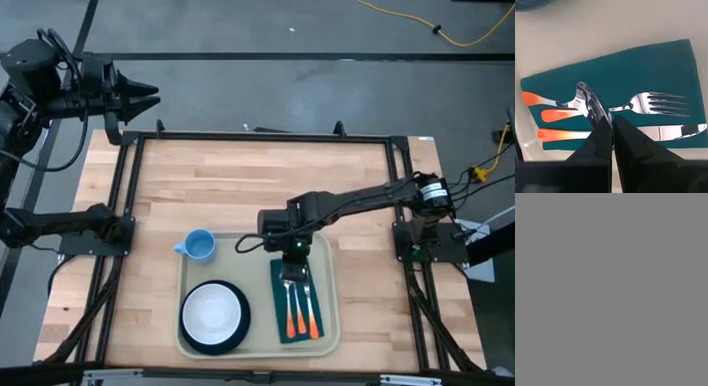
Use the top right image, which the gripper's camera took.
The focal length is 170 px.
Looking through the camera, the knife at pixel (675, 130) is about 20 centimeters away.
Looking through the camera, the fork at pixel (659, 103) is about 20 centimeters away.
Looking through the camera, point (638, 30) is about 19 centimeters away.
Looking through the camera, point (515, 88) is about 26 centimeters away.
